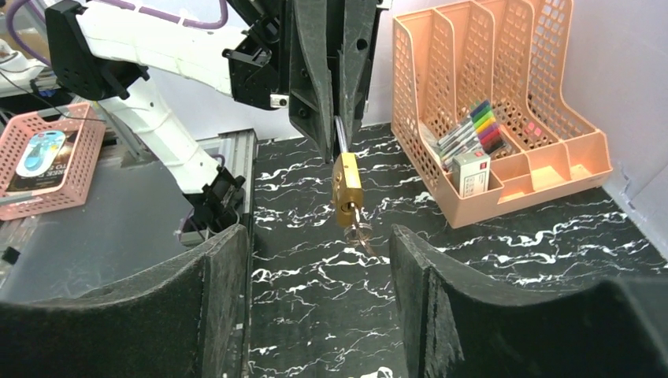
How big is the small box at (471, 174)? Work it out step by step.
Actual size ≈ 7.7 cm
Endpoints: (471, 152), (471, 195)
Apparent size = 195 − 152 = 43 px
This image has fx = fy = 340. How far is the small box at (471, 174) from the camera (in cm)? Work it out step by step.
Depth = focal length × actual size / apparent size = 340 × 7.7 / 43 = 60.9 cm
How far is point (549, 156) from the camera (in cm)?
65.0
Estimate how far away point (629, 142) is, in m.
0.626
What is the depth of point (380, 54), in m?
0.787
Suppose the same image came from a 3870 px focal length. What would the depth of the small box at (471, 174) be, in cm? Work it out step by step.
Depth = focal length × actual size / apparent size = 3870 × 7.7 / 43 = 693.0 cm
